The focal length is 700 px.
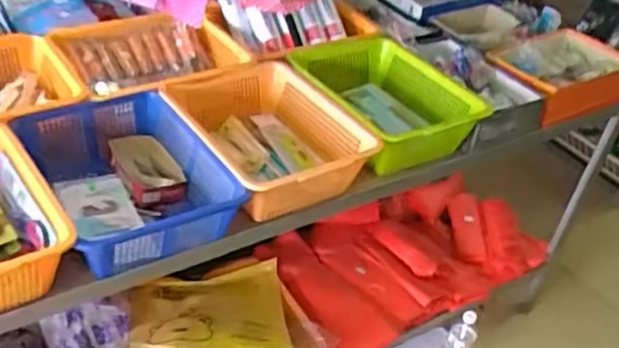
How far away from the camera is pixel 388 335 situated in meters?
1.68

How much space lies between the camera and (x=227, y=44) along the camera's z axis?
58.54 inches

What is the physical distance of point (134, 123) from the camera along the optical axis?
1297 millimetres

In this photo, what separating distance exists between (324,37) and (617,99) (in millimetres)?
703

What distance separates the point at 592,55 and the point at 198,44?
983 millimetres

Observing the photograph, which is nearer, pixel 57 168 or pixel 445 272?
pixel 57 168

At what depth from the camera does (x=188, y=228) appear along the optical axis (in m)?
1.05

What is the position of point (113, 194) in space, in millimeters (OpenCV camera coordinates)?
(-339, 36, 1196)

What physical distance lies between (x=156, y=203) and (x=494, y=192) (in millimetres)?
1222

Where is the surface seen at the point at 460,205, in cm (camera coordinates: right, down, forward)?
(45.9, 9.5, 212.7)

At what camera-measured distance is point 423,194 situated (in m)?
2.06

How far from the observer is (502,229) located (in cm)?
207.3

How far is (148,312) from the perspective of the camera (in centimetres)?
158.1

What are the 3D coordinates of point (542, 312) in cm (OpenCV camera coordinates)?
(88.9, 53.0, 268.2)

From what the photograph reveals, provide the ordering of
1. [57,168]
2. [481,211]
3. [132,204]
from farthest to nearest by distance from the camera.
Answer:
[481,211]
[57,168]
[132,204]

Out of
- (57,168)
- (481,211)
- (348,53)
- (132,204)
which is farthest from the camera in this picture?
(481,211)

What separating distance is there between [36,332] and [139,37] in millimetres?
694

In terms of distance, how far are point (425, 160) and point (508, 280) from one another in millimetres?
837

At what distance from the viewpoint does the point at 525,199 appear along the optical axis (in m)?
2.06

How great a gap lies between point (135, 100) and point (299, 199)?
1.210 ft

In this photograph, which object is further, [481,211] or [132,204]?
[481,211]

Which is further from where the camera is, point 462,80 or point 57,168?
point 462,80

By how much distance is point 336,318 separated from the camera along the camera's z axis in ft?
5.54
